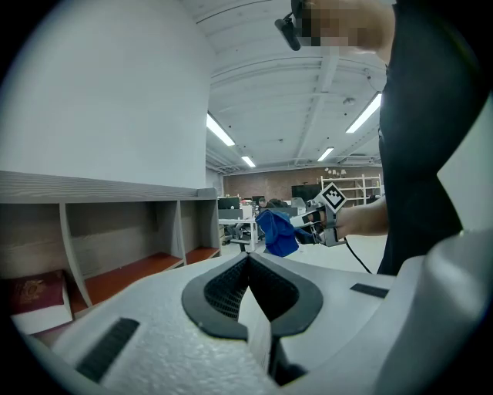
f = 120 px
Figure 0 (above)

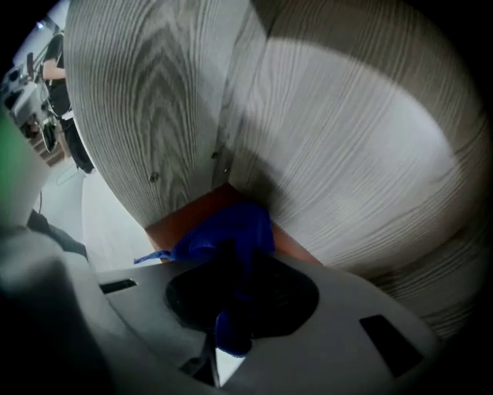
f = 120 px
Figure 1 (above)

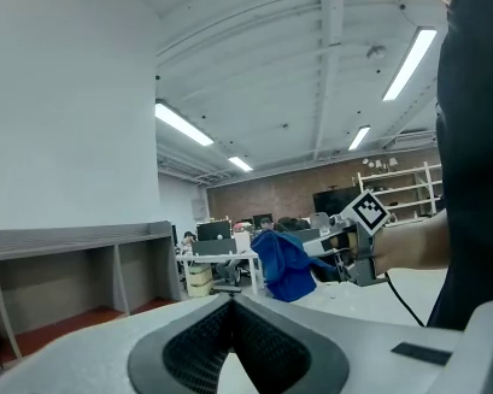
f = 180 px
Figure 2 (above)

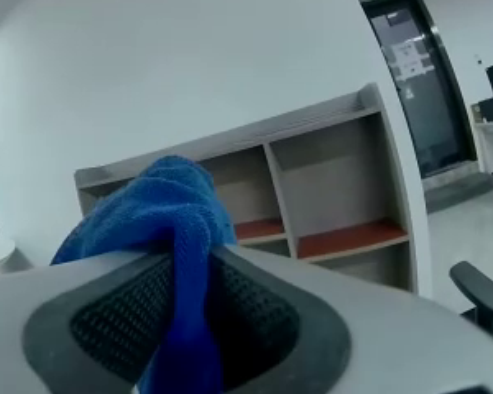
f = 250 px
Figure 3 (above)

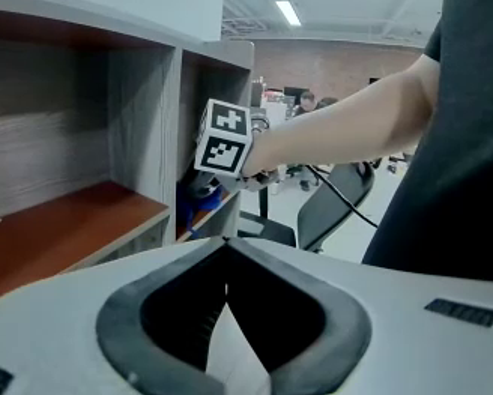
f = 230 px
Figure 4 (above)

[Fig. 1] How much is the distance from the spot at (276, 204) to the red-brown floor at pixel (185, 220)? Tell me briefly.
Close to 0.11 m.
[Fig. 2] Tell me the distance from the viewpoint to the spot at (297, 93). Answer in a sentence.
That's 2.43 m.
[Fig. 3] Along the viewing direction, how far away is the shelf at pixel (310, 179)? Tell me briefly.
Roughly 0.66 m from the viewpoint.
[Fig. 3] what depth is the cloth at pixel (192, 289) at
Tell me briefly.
Roughly 0.11 m from the viewpoint.
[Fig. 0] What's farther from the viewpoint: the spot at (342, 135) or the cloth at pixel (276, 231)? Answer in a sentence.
The spot at (342, 135) is the more distant one.
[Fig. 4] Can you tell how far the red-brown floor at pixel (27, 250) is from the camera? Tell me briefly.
About 0.17 m from the camera.
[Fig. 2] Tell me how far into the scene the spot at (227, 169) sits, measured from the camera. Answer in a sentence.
The depth is 4.41 m.
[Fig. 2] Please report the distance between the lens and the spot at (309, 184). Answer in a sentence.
I'd estimate 4.53 m.
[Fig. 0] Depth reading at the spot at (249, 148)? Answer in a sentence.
It's 3.60 m away.
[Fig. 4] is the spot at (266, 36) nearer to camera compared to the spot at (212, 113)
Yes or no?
No
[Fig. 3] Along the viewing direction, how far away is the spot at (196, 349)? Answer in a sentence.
That's 0.12 m.
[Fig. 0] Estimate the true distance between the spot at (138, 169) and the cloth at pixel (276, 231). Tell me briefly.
Somewhere around 0.49 m.
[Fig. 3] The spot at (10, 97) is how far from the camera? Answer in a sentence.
It's about 0.92 m away.
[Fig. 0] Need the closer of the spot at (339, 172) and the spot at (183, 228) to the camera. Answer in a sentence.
It's the spot at (183, 228).
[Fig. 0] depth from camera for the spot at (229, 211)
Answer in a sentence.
The camera is 2.72 m from the spot at (229, 211).
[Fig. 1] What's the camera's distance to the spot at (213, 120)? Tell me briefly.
0.09 m from the camera.
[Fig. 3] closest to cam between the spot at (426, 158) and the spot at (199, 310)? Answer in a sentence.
The spot at (199, 310) is in front.
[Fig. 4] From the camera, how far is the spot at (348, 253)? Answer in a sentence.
It's roughly 1.99 m from the lens.
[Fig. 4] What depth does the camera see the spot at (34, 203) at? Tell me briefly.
Looks like 0.23 m.
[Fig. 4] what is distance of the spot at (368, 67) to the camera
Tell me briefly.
Roughly 3.61 m.
